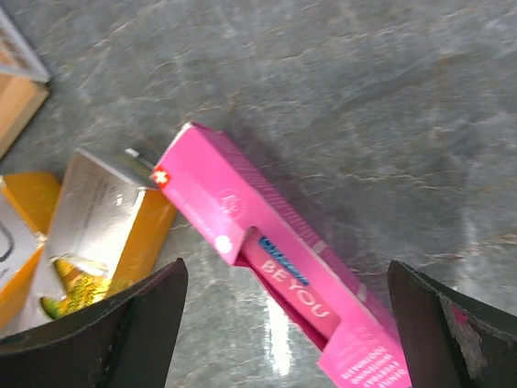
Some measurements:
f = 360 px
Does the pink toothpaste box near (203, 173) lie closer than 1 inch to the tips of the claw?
no
